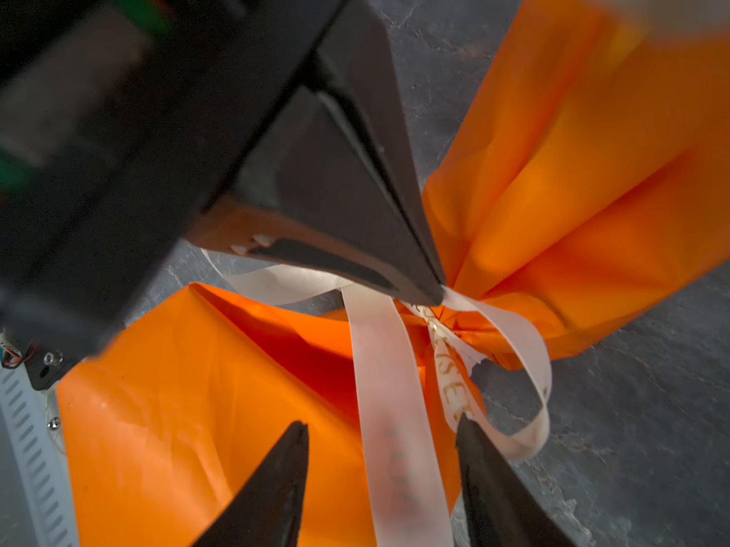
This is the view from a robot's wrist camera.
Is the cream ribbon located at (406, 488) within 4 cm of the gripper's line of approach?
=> yep
